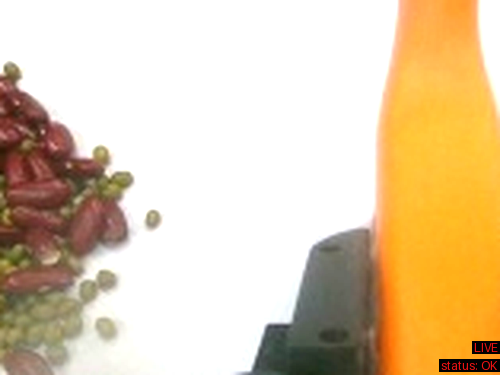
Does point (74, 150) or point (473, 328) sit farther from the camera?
Point (74, 150).
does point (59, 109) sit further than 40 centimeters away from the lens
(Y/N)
N.
